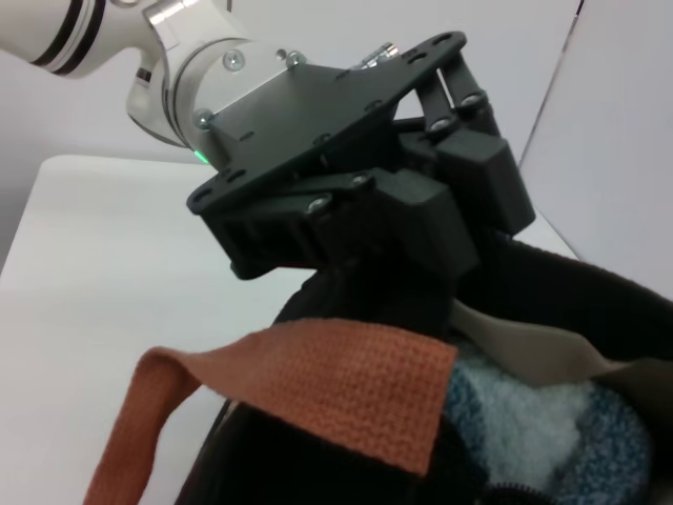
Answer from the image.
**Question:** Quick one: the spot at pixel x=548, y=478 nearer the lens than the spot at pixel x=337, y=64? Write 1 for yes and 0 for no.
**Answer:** 1

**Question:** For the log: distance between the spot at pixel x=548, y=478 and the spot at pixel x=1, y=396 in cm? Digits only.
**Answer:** 38.2

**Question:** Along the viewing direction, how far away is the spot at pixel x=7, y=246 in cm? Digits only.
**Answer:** 78.5

